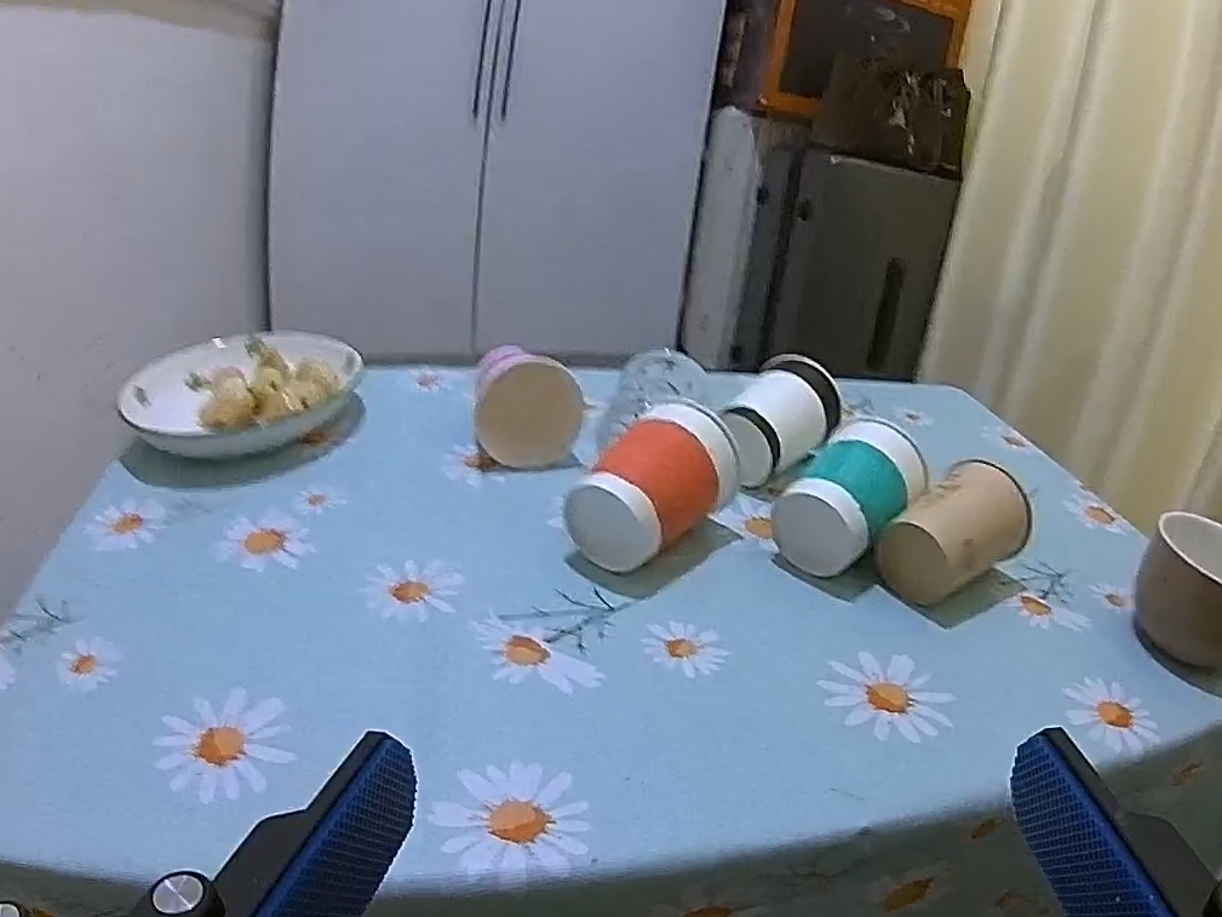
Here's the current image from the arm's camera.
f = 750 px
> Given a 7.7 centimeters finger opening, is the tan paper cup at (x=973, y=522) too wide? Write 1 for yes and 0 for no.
0
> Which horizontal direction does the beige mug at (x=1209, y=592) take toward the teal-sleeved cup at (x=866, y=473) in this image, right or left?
left
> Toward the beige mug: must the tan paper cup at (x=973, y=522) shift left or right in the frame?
right
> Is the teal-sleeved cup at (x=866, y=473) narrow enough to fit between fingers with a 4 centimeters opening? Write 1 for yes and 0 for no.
0
